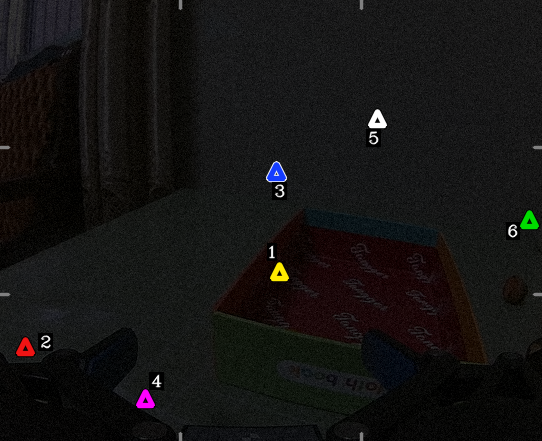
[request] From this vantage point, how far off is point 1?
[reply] 33.1 cm.
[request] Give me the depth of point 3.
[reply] 69.2 cm.
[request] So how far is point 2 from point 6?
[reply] 75.9 cm.
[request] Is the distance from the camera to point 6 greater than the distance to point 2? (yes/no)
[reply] Yes.
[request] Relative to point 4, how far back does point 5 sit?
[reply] 40.9 cm.
